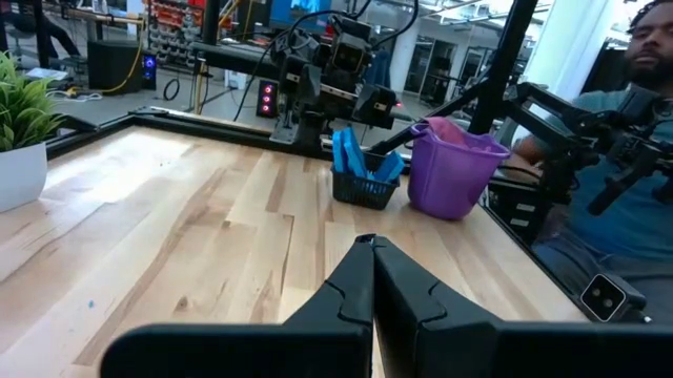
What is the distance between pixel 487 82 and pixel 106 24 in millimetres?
4956

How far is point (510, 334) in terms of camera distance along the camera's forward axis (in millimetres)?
35

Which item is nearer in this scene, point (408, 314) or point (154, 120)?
point (408, 314)

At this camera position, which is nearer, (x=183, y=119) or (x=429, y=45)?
(x=183, y=119)

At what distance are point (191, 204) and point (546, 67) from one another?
398.9 cm

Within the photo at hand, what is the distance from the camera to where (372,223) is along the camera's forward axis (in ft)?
1.696

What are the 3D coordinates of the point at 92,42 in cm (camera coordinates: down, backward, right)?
(-162.6, -366.0, -268.8)

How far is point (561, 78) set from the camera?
129.72 inches

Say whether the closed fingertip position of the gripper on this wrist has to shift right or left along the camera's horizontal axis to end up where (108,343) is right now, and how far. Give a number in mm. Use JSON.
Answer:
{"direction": "left", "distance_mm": 179}

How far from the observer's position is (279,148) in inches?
28.93

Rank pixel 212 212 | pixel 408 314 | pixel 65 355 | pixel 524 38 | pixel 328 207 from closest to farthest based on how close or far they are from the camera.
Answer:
pixel 408 314, pixel 65 355, pixel 212 212, pixel 328 207, pixel 524 38

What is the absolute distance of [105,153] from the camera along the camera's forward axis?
544 mm

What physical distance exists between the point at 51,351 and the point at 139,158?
388 mm

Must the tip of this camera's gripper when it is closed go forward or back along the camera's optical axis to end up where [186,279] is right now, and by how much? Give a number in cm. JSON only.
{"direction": "forward", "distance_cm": 21.5}

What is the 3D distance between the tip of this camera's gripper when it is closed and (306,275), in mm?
273

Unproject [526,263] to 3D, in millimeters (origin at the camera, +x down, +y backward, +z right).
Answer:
(104, -497, 274)

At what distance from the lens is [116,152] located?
55.6 cm

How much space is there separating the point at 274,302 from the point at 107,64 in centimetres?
458.1

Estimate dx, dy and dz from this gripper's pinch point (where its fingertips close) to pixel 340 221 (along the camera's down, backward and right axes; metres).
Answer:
(0.024, -0.393, -0.009)

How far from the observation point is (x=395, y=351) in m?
0.075

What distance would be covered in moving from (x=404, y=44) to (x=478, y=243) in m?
4.420

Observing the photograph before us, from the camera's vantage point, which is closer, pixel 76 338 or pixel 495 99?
pixel 76 338

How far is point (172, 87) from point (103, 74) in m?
0.925

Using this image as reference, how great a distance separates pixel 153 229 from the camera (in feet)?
1.272

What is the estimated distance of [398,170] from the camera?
563 millimetres

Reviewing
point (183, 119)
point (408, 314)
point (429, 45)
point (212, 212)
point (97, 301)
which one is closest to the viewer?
point (408, 314)

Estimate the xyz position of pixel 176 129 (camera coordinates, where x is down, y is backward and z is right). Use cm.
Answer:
(-13.1, -71.3, -34.3)
